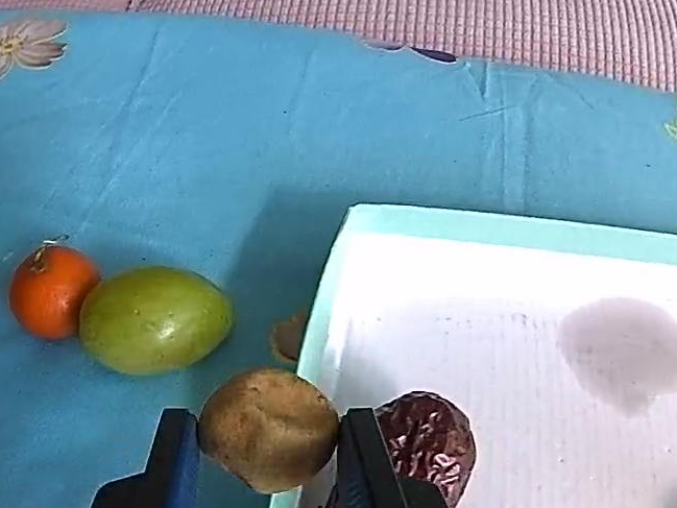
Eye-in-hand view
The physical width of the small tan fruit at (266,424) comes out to 1.0 inches.
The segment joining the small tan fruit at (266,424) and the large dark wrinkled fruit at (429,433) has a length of 2.5 inches.
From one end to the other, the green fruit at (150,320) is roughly 2.0 inches.
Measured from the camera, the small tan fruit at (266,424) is 4.7 inches away.
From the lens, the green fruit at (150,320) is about 8.1 inches away.
